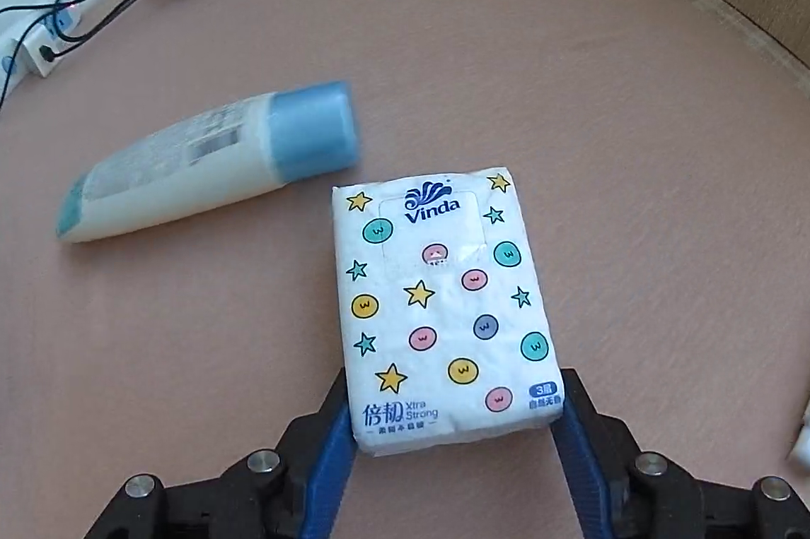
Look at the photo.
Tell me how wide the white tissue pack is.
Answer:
5.0 centimeters
